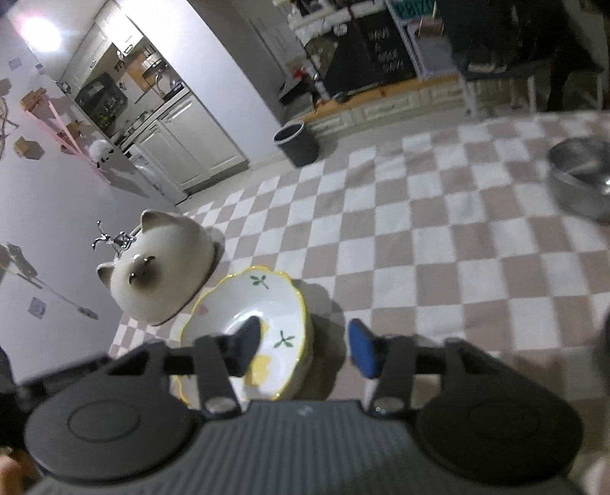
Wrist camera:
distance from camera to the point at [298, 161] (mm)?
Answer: Estimated at 1876 mm.
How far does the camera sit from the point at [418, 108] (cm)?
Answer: Roughly 154.9 cm from the viewpoint.
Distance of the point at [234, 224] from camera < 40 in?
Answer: Yes
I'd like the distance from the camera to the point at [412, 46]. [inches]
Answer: It's 47.7 in away.
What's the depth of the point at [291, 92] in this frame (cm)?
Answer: It's roughly 185.9 cm from the lens.
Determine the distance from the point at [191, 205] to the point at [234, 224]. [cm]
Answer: I'd say 235.9 cm.
